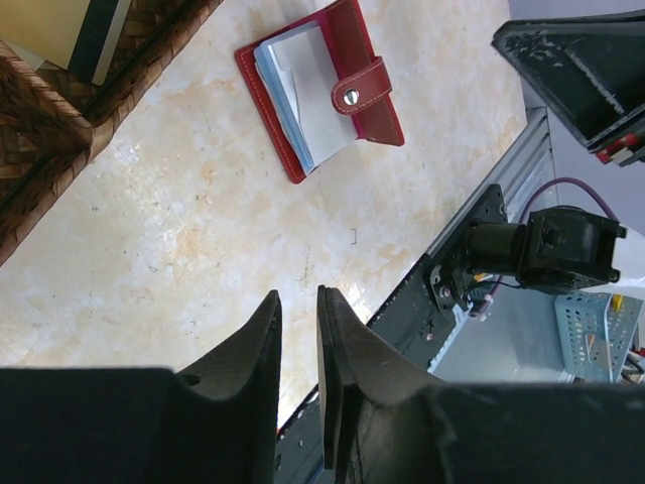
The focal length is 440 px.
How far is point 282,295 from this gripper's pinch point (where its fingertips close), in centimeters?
19.9

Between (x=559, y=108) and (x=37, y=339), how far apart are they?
0.317 m

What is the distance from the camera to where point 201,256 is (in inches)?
11.40

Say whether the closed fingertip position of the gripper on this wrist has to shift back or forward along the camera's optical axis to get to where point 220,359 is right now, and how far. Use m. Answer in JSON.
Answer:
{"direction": "back", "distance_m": 0.060}

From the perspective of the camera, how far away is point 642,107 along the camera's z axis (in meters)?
0.235

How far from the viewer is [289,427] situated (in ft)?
1.182

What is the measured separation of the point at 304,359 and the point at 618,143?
266mm

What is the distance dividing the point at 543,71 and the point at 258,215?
7.98 inches

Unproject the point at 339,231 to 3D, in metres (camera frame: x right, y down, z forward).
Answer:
(0.014, -0.009, 0.386)

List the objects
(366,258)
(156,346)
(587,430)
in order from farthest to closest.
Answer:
(366,258) → (156,346) → (587,430)

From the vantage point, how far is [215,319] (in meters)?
0.302

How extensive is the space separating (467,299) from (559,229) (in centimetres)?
15.0

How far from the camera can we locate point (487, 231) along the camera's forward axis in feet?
1.692

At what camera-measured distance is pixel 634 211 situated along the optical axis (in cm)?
71.0

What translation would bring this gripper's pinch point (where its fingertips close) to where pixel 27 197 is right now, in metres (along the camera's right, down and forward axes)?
(-0.125, -0.039, 0.037)

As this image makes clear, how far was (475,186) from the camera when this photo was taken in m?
0.563

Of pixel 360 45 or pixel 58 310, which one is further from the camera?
pixel 360 45

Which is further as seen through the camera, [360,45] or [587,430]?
[360,45]

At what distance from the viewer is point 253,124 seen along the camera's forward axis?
1.018ft

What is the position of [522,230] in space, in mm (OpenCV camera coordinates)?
(222, -13, 491)

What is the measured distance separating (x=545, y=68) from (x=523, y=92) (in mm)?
487

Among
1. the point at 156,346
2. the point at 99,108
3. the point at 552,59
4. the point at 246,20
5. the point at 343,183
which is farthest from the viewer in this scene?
the point at 343,183

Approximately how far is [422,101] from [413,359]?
0.277 metres

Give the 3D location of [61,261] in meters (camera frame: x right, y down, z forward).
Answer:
(-0.141, 0.011, 0.228)

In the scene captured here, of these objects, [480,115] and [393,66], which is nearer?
[393,66]

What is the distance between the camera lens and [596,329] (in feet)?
2.548

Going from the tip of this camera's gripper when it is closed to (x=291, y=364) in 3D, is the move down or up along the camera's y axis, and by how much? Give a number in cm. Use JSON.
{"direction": "down", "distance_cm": 8.2}
